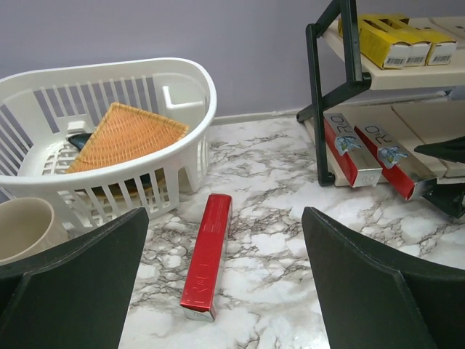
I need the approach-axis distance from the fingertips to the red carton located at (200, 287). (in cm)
Around 4.8 cm
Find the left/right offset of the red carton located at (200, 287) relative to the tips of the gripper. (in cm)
3.8 cm left
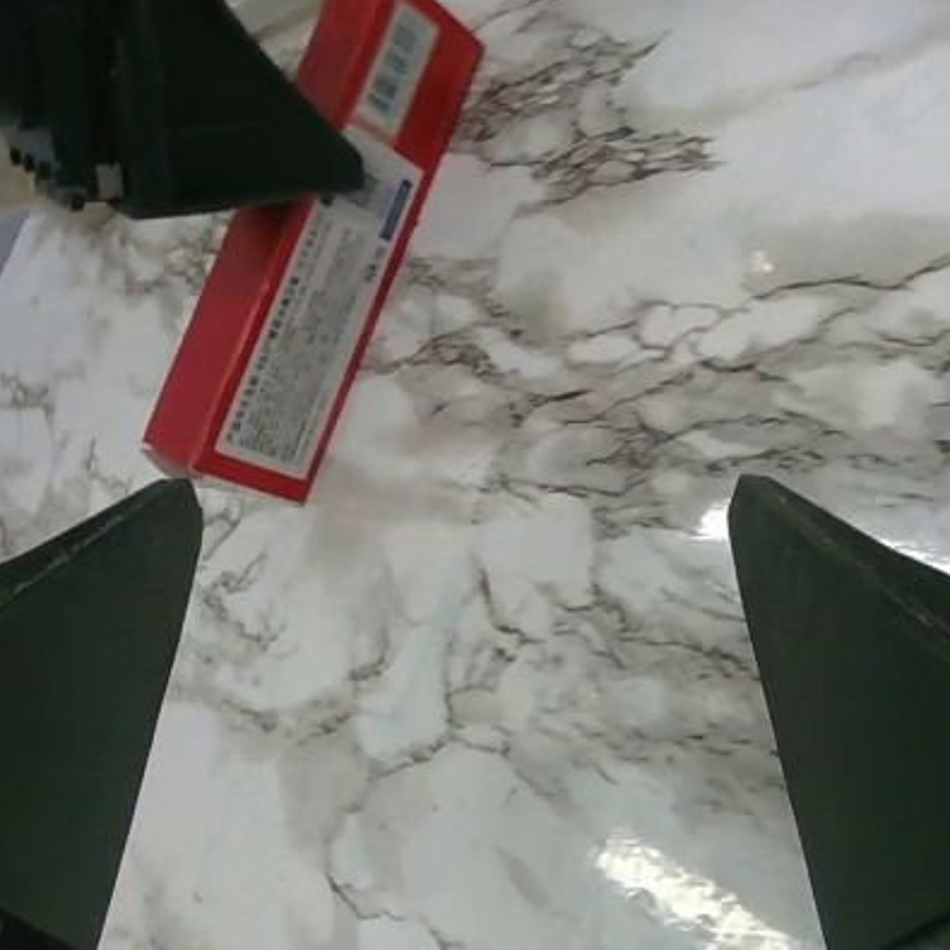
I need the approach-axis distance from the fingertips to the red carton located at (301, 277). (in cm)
Around 15.1 cm
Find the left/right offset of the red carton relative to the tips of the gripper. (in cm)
5.9 cm left
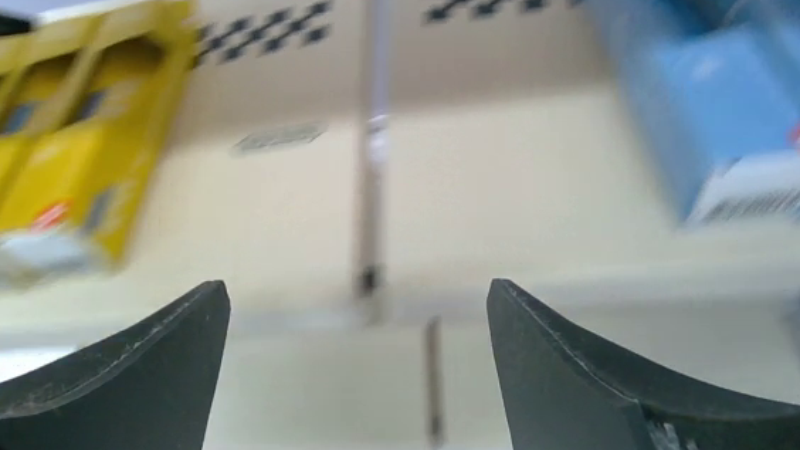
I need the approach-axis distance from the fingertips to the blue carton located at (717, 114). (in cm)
Around 5.9 cm
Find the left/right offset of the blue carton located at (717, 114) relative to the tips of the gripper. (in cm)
11.6 cm right
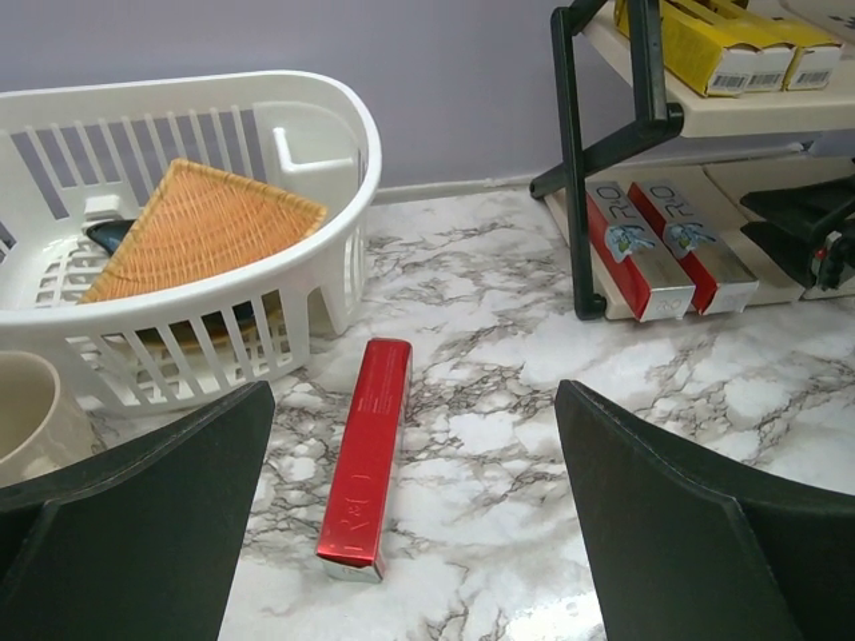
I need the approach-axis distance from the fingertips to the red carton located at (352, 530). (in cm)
Around 3.9 cm
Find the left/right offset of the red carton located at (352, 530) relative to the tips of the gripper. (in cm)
4.7 cm left
